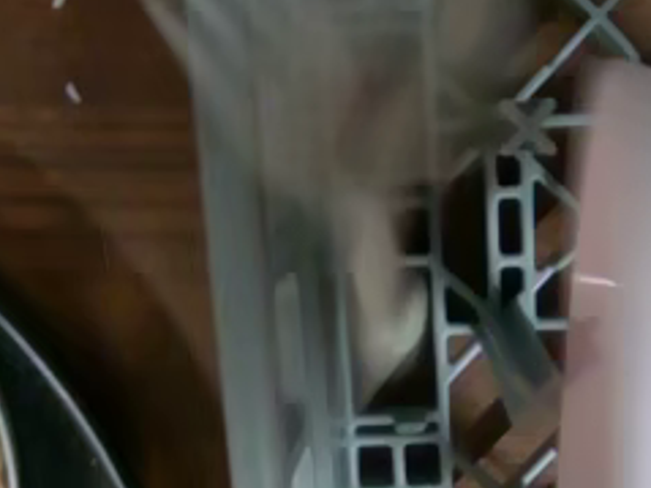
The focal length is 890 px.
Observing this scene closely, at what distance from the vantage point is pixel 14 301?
0.271 metres

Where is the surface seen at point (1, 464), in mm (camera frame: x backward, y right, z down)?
(-265, -93, 64)

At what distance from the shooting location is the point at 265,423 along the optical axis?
18.1 centimetres

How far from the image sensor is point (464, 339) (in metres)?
0.248

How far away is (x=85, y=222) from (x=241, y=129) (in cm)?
10.9

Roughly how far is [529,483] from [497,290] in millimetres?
58

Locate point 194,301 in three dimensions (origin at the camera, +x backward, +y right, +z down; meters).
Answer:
(-0.268, -0.038, 0.017)

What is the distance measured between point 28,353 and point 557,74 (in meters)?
0.164

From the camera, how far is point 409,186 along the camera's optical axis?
241 millimetres

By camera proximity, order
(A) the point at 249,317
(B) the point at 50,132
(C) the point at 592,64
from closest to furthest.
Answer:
(A) the point at 249,317 → (C) the point at 592,64 → (B) the point at 50,132

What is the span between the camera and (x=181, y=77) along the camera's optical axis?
261 millimetres

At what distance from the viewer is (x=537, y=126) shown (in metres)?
0.235

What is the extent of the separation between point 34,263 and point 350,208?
0.097m

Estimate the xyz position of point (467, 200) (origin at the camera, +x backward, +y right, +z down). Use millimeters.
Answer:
(-241, 39, -12)

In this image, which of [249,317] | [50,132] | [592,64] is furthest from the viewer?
[50,132]

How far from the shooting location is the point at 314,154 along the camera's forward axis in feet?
0.790

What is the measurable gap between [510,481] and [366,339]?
5.9cm

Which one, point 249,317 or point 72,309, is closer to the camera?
point 249,317

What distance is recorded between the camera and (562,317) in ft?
0.796

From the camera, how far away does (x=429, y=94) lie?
0.780ft

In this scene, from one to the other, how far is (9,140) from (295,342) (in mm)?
114

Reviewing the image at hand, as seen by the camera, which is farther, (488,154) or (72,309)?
(72,309)

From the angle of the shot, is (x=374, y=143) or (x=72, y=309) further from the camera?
(x=72, y=309)
